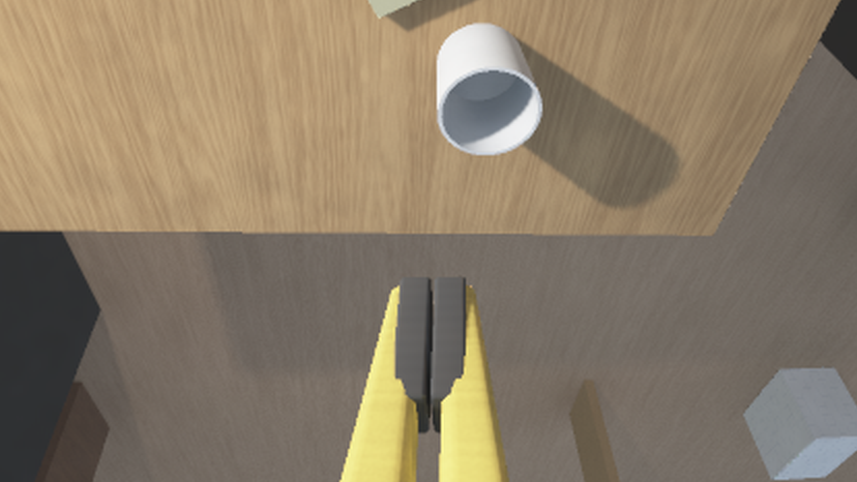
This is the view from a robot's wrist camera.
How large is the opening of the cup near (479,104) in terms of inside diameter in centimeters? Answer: 5 cm
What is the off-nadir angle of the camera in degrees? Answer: 46 deg
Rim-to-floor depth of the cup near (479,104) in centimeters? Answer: 5 cm
